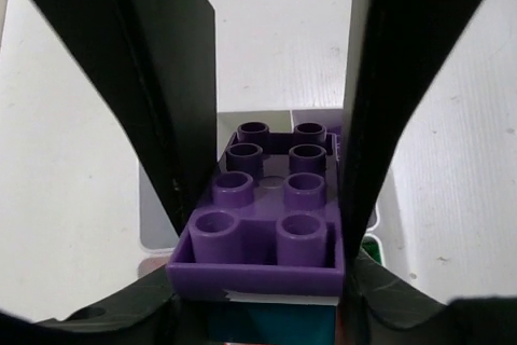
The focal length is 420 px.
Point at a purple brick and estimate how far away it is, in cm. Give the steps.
Pixel: (261, 235)
Edges: (193, 212), (338, 212)
Size in pixels = 338 − 193 = 145 px
Physical size ≈ 3.1 cm
Distance from the camera = focal length × physical size ÷ size in pixels = 420 × 3.1 ÷ 145 = 9.0 cm
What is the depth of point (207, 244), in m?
0.080
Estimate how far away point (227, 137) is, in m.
0.308
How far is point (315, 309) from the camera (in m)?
0.090
